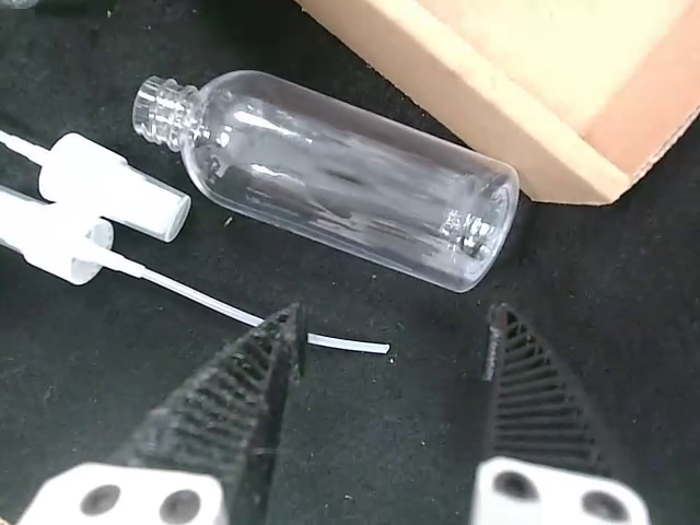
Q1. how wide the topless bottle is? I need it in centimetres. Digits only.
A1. 4.1

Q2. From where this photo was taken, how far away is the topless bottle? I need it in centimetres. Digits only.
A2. 13.7

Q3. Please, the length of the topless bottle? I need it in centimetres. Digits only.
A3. 11.3

